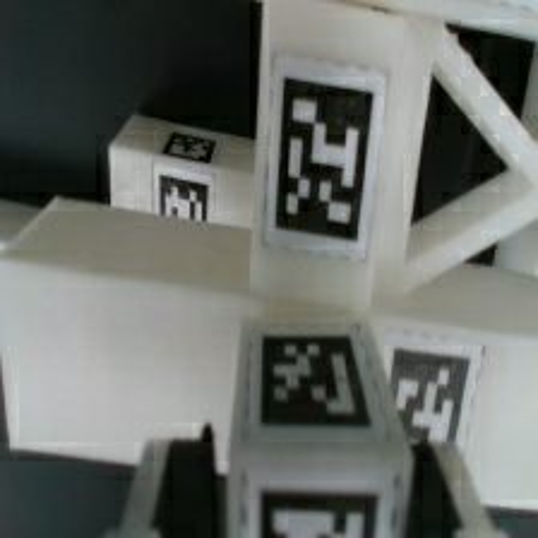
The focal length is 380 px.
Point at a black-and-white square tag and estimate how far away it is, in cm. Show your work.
Location: (325, 126)
Edge pixels: (271, 152), (374, 162)
Apparent span = √((374 − 271)² + (162 − 152)²) = 103 px
True span ≈ 2.4 cm
Distance = focal length × true span / apparent span = 380 × 2.4 / 103 = 8.9 cm
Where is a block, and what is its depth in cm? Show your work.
Location: (318, 447)
Edge pixels: (234, 429), (399, 429)
Apparent span = 399 − 234 = 165 px
True span ≈ 2.8 cm
Distance = focal length × true span / apparent span = 380 × 2.8 / 165 = 6.4 cm
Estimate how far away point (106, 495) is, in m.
0.225
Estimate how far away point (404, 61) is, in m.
0.091
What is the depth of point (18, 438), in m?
0.100
